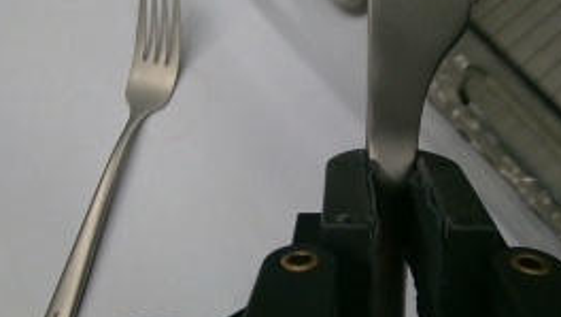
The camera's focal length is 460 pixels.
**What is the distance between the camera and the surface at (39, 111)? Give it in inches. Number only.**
9.4

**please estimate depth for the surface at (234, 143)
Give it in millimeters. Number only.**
220

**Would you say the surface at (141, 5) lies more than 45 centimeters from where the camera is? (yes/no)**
No.

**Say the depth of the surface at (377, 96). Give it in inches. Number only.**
3.6

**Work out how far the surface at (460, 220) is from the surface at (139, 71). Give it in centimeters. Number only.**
19.9

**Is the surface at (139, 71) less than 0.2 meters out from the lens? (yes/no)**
No.

